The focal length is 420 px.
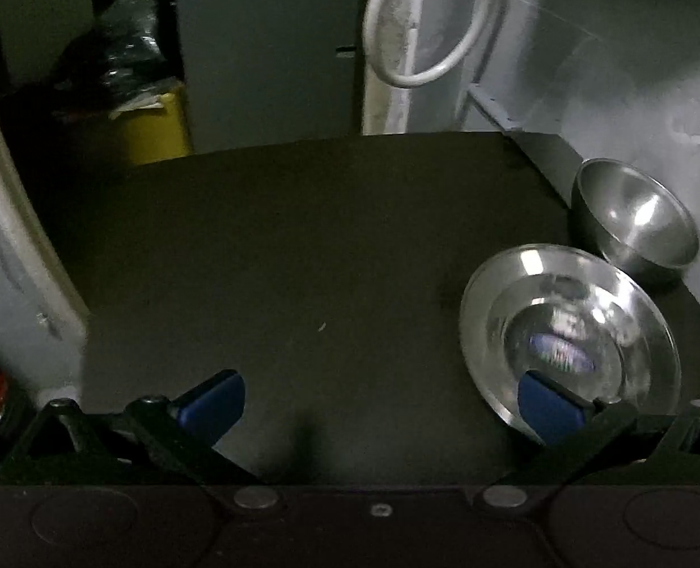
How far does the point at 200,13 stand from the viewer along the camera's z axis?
75.7 centimetres

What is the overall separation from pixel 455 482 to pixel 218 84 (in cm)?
98.7

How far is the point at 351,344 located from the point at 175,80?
1.444 m

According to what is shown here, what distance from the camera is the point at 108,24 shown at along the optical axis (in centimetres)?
116.0

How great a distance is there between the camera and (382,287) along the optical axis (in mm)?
289

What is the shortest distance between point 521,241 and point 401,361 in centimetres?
15.2

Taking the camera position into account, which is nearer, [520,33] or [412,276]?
[412,276]

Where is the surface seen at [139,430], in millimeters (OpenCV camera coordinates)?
(-48, 33, 84)

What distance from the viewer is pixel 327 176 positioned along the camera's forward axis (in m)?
0.370

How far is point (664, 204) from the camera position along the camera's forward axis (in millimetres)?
296

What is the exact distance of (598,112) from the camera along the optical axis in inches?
14.57

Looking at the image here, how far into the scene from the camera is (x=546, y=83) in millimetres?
441

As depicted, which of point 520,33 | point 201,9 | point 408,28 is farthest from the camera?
point 201,9

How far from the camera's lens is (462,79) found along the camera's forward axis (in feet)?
2.044

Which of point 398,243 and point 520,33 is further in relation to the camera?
point 520,33

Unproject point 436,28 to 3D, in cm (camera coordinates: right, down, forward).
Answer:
(12.7, -39.3, 55.6)

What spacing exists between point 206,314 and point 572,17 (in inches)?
18.75

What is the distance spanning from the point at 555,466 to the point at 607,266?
253 millimetres

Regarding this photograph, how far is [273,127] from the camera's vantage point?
1034 millimetres

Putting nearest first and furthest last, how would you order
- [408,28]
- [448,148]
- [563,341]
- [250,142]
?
[563,341] → [448,148] → [408,28] → [250,142]

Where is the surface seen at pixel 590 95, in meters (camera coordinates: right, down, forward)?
(0.259, -0.206, 0.375)

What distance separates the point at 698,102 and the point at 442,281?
0.912ft

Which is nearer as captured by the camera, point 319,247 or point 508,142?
point 319,247
